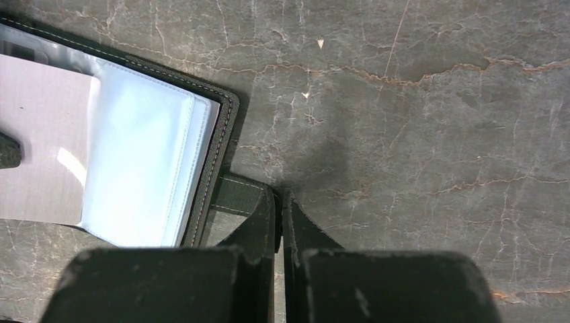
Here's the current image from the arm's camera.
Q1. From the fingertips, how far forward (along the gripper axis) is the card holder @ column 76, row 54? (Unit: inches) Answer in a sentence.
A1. Measured along the approach axis, the fingertips are short of the card holder @ column 76, row 54 by 1.7 in.

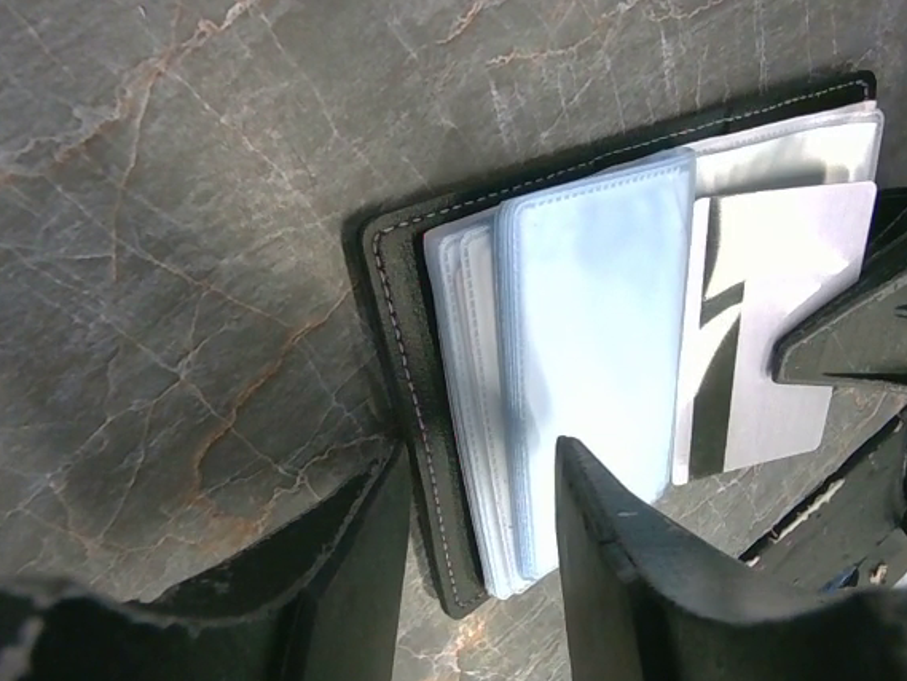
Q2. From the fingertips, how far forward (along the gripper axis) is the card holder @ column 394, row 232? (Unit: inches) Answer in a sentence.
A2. Measured along the approach axis, the fingertips are short of the card holder @ column 394, row 232 by 0.8 in.

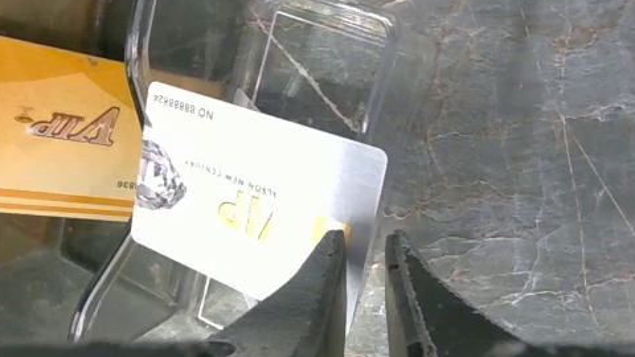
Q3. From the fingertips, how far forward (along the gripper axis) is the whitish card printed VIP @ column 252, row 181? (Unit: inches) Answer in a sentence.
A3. Measured along the approach axis, the fingertips are short of the whitish card printed VIP @ column 252, row 181 by 0.7 in.

